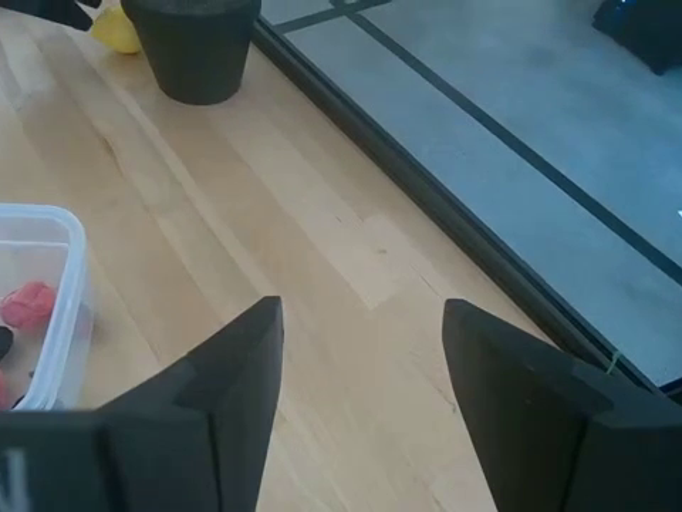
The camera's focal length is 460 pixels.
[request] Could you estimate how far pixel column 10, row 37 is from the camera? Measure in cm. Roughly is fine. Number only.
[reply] 43
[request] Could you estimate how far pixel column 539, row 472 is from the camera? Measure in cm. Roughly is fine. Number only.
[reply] 7
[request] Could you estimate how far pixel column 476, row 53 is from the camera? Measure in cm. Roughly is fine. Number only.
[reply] 225
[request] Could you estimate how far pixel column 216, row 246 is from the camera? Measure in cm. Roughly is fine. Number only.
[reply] 34
